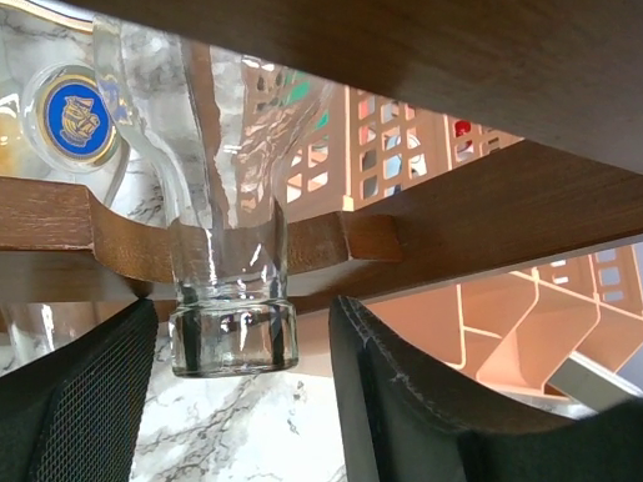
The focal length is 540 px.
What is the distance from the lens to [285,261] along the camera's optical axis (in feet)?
0.423

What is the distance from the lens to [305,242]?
0.151 m

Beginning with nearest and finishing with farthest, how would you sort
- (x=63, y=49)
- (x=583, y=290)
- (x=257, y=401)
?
(x=63, y=49) < (x=257, y=401) < (x=583, y=290)

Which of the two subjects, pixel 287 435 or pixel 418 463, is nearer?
pixel 418 463

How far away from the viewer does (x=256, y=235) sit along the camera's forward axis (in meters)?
0.121

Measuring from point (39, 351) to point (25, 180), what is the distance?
0.349ft

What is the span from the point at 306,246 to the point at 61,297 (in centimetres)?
6.5

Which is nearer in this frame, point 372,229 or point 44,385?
point 44,385

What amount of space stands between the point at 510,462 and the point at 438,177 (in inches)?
4.43

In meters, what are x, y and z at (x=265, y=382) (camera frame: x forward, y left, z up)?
(0.300, 0.032, -0.079)

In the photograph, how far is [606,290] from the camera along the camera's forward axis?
46.6 cm

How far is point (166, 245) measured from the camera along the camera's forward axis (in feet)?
0.440

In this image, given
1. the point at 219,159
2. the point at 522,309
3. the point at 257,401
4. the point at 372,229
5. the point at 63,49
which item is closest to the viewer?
the point at 219,159

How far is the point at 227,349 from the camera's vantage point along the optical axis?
11.6 cm

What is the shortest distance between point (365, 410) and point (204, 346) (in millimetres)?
37

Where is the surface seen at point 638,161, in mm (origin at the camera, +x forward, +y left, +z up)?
(85, -47, 12)

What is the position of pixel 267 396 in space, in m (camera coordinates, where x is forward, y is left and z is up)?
(0.299, 0.030, -0.086)

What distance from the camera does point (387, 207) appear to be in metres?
0.166

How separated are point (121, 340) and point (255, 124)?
0.177 feet

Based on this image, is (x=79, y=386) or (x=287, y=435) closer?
(x=79, y=386)

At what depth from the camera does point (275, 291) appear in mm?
124

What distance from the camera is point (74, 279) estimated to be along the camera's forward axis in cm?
11.4

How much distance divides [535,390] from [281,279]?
1.102 feet
